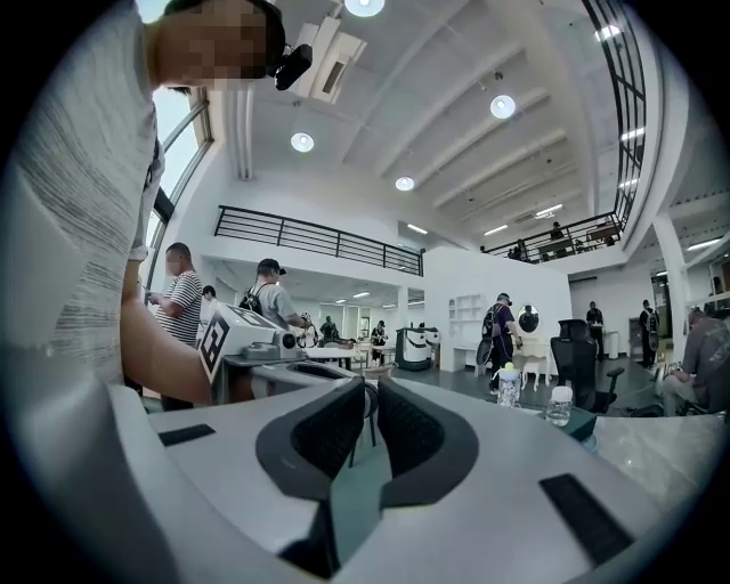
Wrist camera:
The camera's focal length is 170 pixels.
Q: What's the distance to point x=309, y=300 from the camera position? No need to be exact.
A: 718 cm.
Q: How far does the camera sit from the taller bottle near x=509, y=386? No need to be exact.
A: 52 cm.
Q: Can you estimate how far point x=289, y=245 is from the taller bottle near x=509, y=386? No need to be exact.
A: 451 cm.
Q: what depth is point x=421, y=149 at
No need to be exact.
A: 428 cm.
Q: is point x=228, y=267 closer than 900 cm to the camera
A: Yes.
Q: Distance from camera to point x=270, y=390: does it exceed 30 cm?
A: No.
